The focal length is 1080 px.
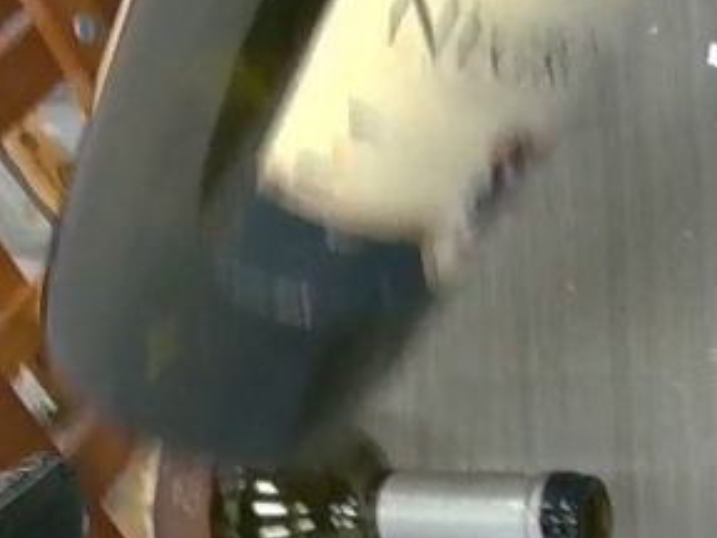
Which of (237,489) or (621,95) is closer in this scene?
(237,489)

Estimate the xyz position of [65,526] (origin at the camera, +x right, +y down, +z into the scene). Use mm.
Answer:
(-39, 35, 144)

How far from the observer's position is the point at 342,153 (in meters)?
0.17

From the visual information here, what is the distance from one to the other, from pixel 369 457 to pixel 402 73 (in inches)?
8.50

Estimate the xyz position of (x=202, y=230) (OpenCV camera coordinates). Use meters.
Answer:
(-0.025, -0.006, 0.176)

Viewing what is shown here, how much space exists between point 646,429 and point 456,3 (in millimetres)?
261

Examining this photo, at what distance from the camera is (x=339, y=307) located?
0.18m

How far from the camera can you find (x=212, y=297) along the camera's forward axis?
18.1cm

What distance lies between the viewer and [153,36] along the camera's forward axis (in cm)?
16.9

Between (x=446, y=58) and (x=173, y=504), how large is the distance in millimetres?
240

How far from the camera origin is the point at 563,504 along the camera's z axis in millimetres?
298

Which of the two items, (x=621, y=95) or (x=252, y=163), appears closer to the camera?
(x=252, y=163)

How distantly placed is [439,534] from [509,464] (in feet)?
0.31

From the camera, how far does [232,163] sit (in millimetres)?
170

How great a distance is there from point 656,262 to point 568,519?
123mm

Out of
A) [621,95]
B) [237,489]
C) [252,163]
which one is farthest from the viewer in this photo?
[621,95]

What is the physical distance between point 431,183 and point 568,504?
0.16 metres

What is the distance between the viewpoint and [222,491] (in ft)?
1.16

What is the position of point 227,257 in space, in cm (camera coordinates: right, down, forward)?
(-2.1, -0.2, 17.7)

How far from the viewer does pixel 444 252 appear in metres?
0.18

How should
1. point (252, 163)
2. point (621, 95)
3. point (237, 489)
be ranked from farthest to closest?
point (621, 95) → point (237, 489) → point (252, 163)

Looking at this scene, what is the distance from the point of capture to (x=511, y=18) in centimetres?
15.4
